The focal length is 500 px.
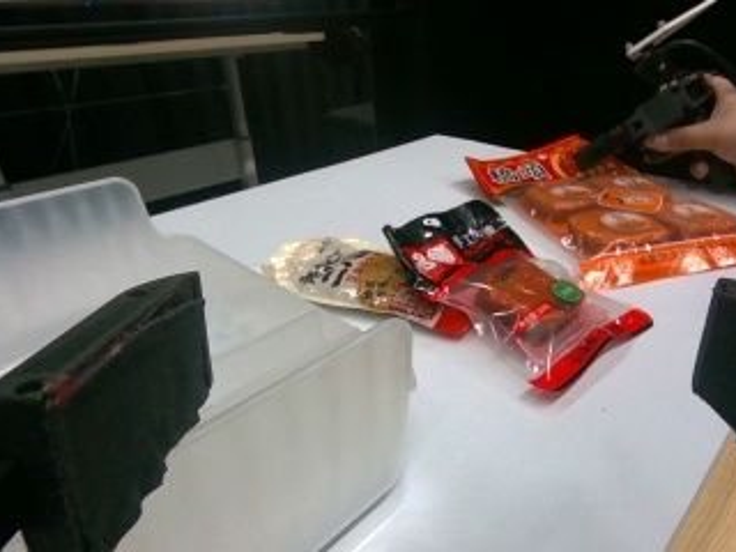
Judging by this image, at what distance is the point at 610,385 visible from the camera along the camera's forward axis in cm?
25.3

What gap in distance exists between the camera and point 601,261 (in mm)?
345

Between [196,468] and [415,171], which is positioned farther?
[415,171]

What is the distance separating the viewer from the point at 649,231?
14.36 inches

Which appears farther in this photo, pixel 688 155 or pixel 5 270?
pixel 688 155

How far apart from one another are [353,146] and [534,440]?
2.718 m

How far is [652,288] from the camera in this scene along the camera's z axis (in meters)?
0.334

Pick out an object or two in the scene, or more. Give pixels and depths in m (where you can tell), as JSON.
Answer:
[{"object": "black-and-red pack", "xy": [504, 286], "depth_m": 0.292}, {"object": "beige pouch", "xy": [341, 270], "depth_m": 0.351}, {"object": "clear plastic container", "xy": [265, 380]}]

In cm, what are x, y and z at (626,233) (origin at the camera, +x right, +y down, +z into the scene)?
(19.7, -3.2, 36.5)

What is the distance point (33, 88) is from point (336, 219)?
5.326 feet

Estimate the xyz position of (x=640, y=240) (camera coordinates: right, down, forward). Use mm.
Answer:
(204, -27, 359)

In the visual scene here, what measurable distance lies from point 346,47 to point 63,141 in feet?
3.266

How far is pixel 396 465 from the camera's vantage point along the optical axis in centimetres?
19.3

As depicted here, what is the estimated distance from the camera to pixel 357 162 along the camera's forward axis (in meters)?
0.653

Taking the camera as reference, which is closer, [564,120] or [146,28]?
[146,28]

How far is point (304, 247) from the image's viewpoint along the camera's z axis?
1.295ft

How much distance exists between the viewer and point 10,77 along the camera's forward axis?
1591 millimetres

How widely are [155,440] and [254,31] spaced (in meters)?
1.385
